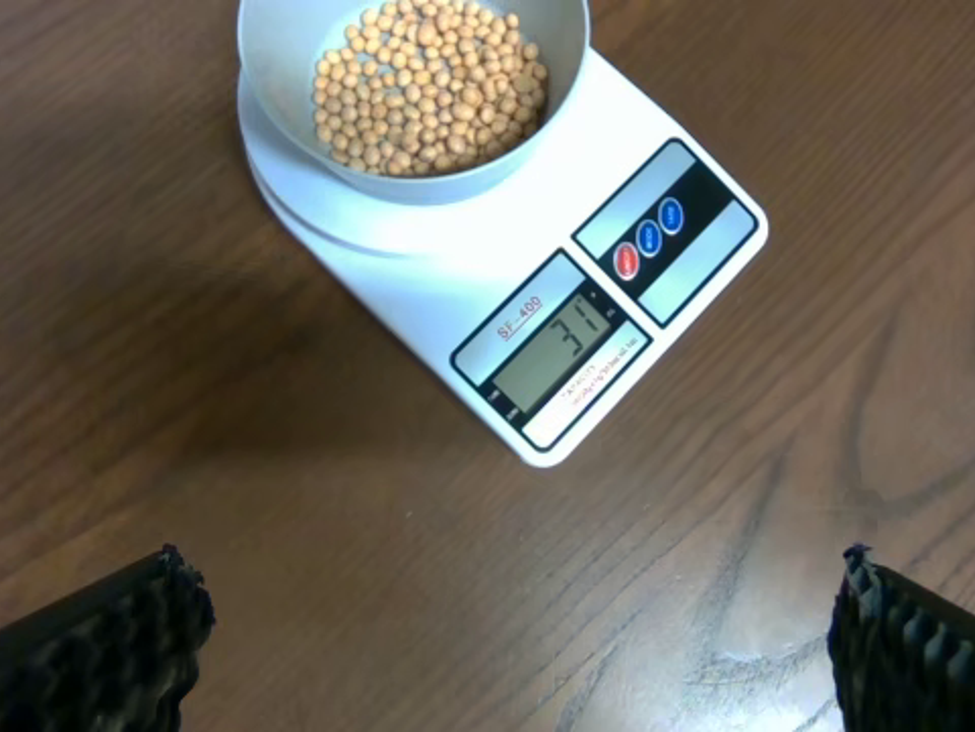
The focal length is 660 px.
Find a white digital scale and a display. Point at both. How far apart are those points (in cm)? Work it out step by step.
White digital scale: at (541, 283), depth ≈ 27.2 cm
Display: at (575, 328), depth ≈ 27.2 cm
Offset in the image plane ≈ 2.3 cm
Depth offset = 27.2 - 27.2 = 0.0 cm
Total distance = √(offset in the image plane² + depth offset²) = √(2.3² + 0.0²) = 2.3 cm
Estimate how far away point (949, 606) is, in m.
0.076
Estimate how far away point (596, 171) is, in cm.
28.1
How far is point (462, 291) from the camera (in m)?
0.268
